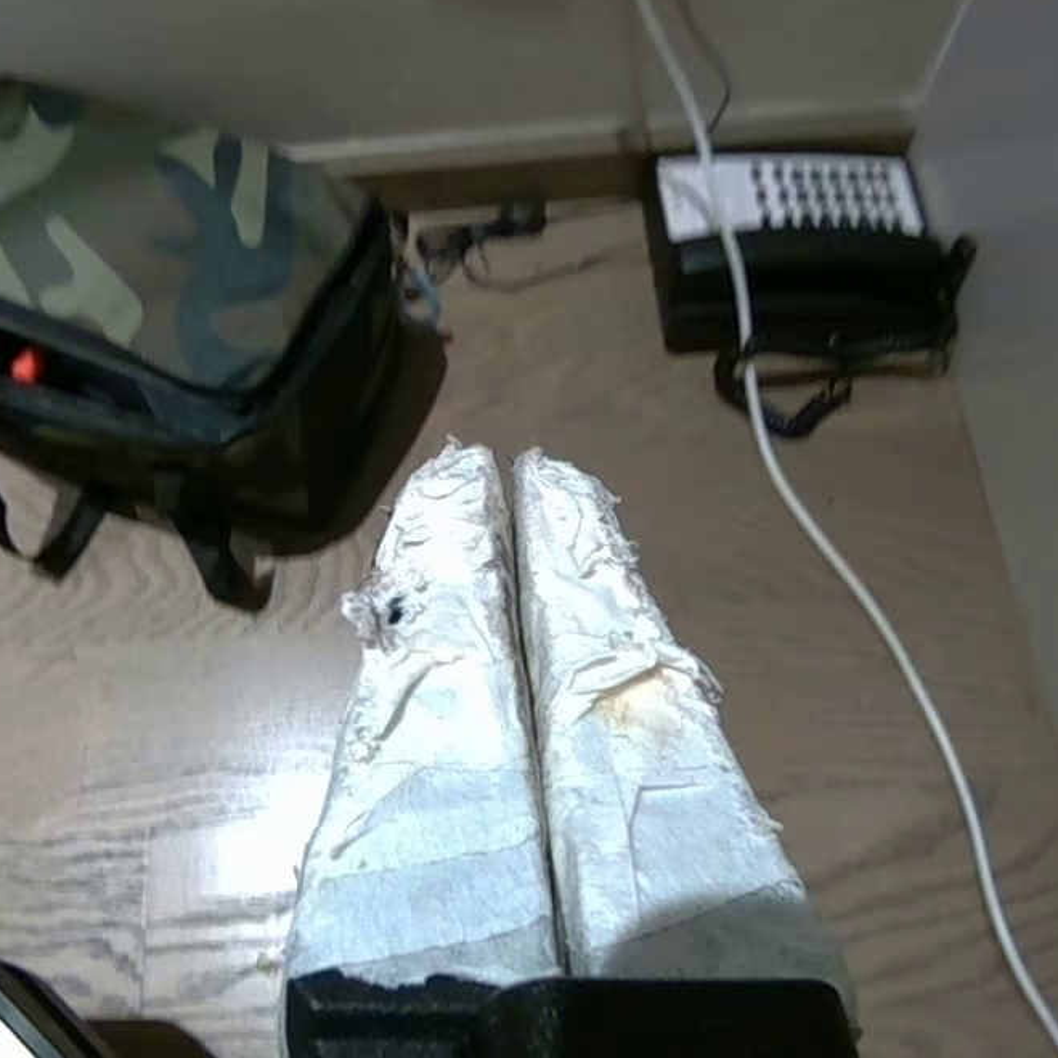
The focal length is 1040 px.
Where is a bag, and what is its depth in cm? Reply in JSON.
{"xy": [135, 268], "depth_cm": 65.2}
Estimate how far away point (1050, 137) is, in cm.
63.1
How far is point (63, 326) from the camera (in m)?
0.646
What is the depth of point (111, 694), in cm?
73.0
